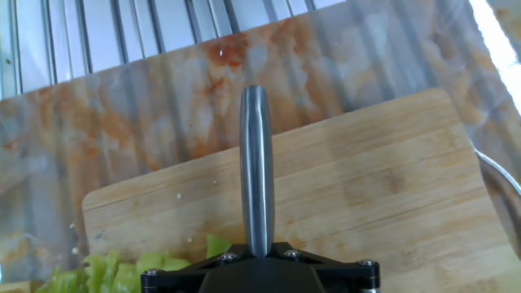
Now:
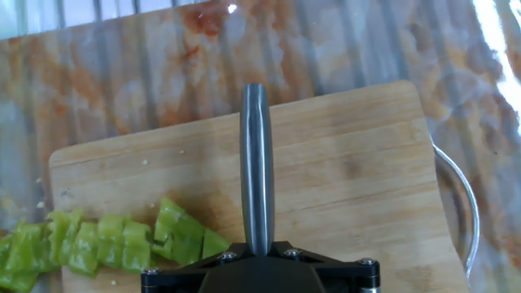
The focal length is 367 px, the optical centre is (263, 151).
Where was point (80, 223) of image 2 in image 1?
[117, 265]
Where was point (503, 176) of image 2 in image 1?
out of view
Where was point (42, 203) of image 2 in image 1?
[77, 249]
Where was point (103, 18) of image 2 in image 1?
[129, 60]
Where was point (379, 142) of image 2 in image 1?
[419, 152]
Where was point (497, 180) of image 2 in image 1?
out of view
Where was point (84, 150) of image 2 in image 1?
[117, 189]
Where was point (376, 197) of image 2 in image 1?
[424, 209]
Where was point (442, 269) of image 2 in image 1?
[506, 281]
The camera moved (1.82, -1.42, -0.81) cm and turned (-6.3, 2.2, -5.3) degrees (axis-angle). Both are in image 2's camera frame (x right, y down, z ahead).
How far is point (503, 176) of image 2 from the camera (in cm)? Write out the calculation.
In image 1: out of view, so can't triangulate
Depth ≈ 32.7 cm
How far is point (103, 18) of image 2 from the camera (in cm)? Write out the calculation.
In image 1: (129, 60)
Lens distortion: small
With the camera's turn undone = (129, 60) rotated by (6.3, -2.2, 5.3) degrees = (119, 1)
Disparity in y = 1 - 18 = -17 px
Pixels from centre = 1 - 151 = -150 px
Depth = (focal length * move down - pixels from centre * move ahead) / disparity = (367 * (-1.42) - (-150) * (-0.81)) / (-17) = (-521.14 - 121.5) / (-17) = -642.64 / (-17) = 37.8 cm
